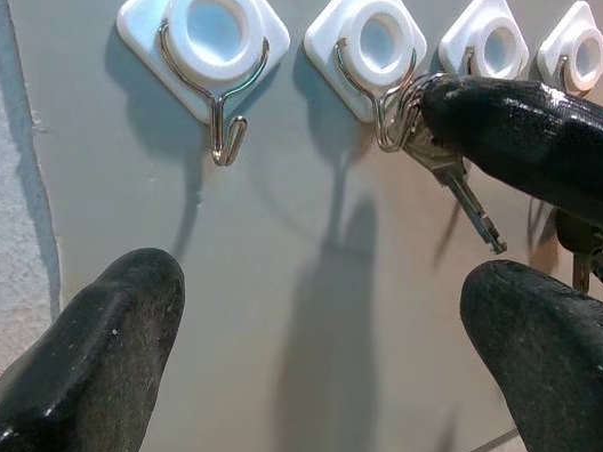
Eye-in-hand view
[INFO] the spot at pixel 421,380 z-depth (mm): 207
[INFO] depth reading for the spot at pixel 118,67 (mm): 124
[INFO] camera range to the spot at pixel 6,167 (mm): 121
[INFO] camera-to-hook near 379,112 distance (mm): 165
[INFO] range the spot at pixel 329,272 to the hook near 379,112 (mm): 60
[INFO] nearer of the spot at pixel 553,342 and the spot at pixel 329,272: spot at pixel 553,342
[INFO] measured depth of the spot at pixel 83,192 (mm): 128
[INFO] Euclidean the spot at pixel 6,167–the spot at pixel 421,380 (mm): 179
